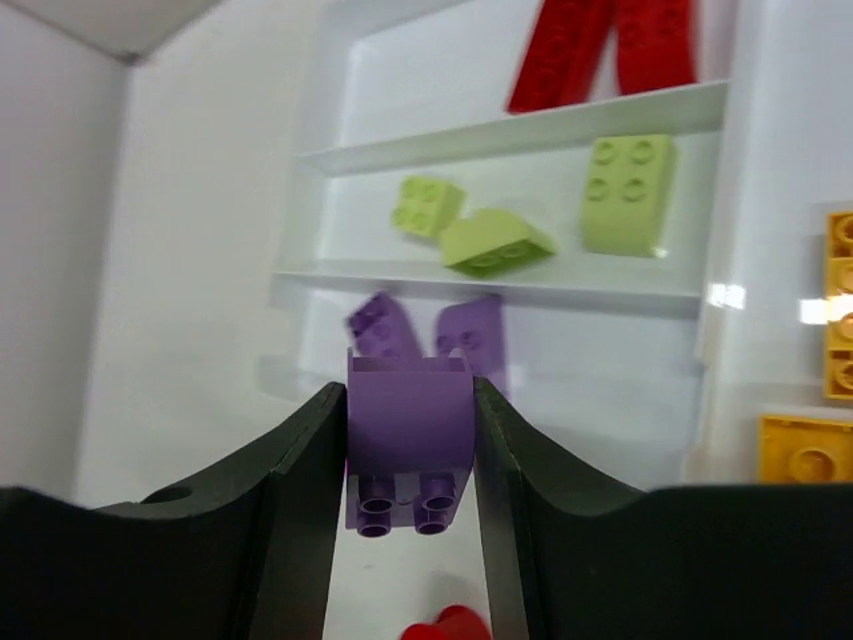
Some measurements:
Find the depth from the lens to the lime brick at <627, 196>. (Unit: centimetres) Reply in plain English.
Looks like 21.6 centimeters.
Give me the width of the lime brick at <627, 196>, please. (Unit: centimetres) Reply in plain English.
I'd say 3.4 centimeters.
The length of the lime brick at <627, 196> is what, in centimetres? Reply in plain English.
Around 5.0 centimeters, longest side.
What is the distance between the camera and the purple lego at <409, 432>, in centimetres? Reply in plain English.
Estimated at 12.8 centimeters.
